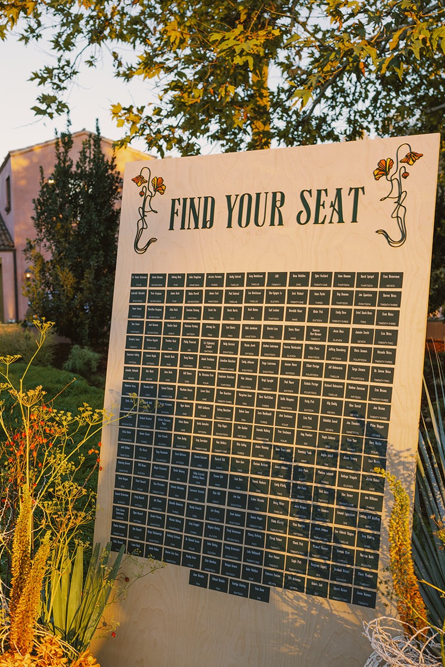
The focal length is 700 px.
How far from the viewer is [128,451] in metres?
3.62

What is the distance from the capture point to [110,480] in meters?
3.65

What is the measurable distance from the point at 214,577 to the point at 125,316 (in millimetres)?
1441

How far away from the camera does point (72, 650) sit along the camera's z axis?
2998mm

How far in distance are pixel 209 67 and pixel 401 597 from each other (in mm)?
5310

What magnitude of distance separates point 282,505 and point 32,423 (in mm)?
1223

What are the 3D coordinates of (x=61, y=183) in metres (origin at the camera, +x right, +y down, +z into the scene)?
(-2.77, -2.58, 12.23)

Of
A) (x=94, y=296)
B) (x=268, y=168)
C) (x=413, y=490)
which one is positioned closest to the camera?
(x=413, y=490)

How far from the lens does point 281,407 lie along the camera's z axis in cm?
321

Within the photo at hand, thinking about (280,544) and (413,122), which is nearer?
(280,544)

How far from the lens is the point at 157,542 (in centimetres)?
346

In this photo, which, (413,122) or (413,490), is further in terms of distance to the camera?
(413,122)

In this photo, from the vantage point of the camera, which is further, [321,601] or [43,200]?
[43,200]

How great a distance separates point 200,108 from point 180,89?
363 millimetres

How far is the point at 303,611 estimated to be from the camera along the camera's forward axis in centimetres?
302

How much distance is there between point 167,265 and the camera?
12.1ft

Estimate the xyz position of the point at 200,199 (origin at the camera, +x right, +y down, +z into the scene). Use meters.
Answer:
(-0.11, -0.69, 3.64)

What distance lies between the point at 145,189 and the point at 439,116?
23.8 feet

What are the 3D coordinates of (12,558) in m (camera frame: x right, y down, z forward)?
(-0.89, 0.95, 2.92)

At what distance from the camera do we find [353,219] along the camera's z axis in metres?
3.17

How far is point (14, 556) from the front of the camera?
2.91 metres

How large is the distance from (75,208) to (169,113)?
5.73m

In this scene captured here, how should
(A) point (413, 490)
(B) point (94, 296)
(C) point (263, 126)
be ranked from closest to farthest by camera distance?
(A) point (413, 490)
(C) point (263, 126)
(B) point (94, 296)
